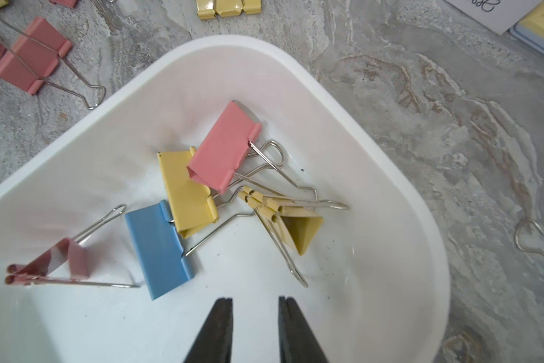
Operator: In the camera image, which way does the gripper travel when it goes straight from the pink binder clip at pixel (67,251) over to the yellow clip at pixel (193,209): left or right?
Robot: right
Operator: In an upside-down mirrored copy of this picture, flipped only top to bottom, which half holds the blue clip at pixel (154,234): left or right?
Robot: left
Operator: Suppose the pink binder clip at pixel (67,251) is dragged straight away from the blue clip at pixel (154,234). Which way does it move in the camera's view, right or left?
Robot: left
